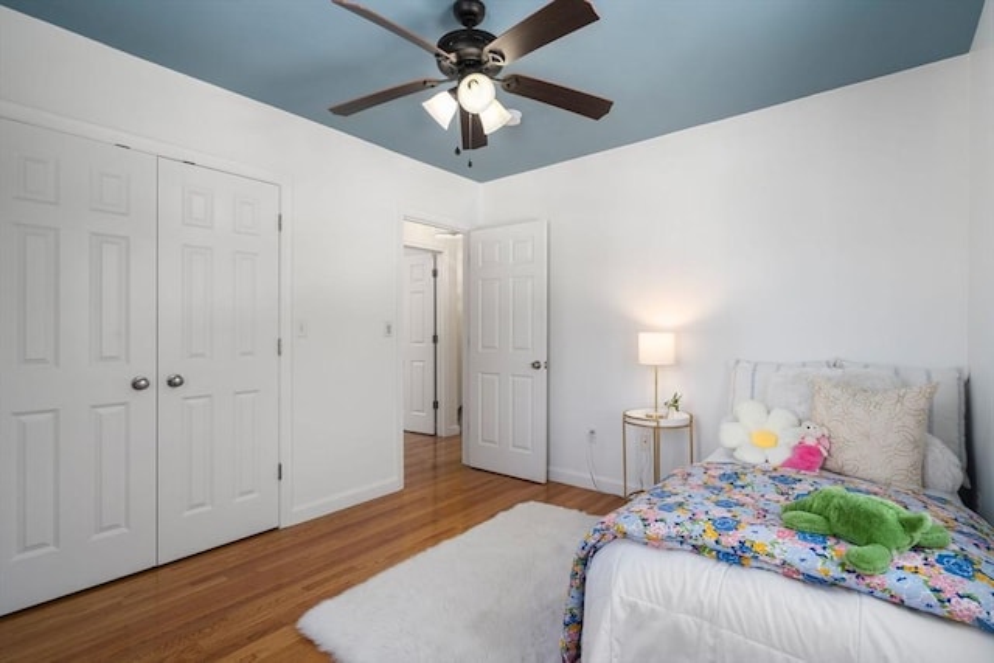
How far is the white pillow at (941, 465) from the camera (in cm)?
202.0
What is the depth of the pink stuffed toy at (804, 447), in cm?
218.2
